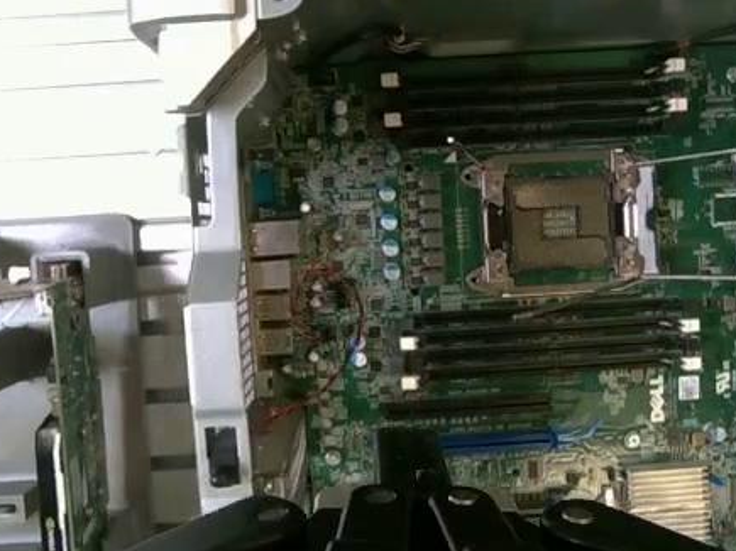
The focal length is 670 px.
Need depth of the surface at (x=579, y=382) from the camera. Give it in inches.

~14.5 in

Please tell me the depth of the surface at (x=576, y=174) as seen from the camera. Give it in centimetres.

~35.6 cm

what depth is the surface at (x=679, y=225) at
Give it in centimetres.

~36.4 cm

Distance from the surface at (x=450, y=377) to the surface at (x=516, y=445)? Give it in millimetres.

~51 mm

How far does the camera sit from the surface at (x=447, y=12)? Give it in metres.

~0.275 m

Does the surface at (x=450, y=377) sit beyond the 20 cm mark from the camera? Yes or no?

Yes

